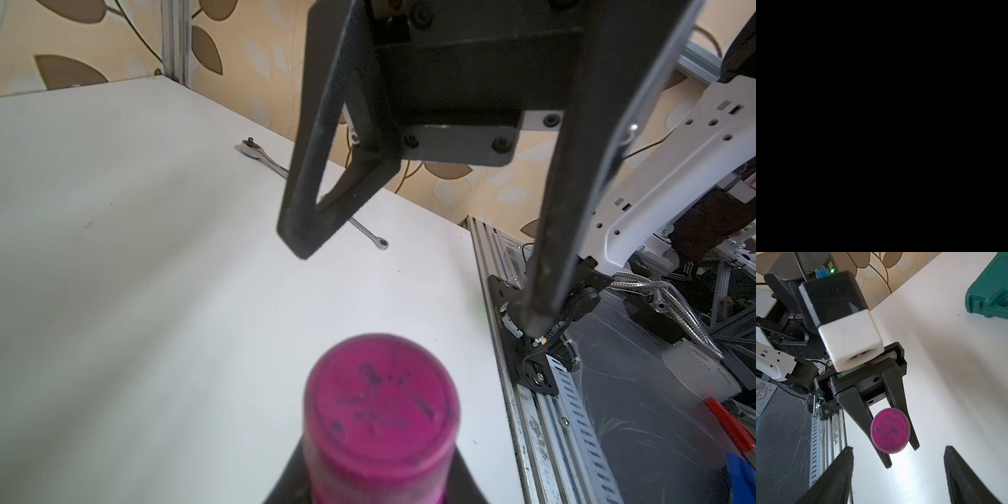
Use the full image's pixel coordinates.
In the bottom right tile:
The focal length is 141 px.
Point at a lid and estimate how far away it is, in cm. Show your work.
Location: (890, 430)
Opposite edges: (870, 430), (910, 430)
Size in pixels = 910 − 870 = 40 px
Actual size ≈ 3.5 cm
Depth = focal length × actual size ÷ size in pixels = 141 × 3.5 ÷ 40 = 12.3 cm
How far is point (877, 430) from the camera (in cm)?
12.4
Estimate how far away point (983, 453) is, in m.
0.237
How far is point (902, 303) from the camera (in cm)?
51.1
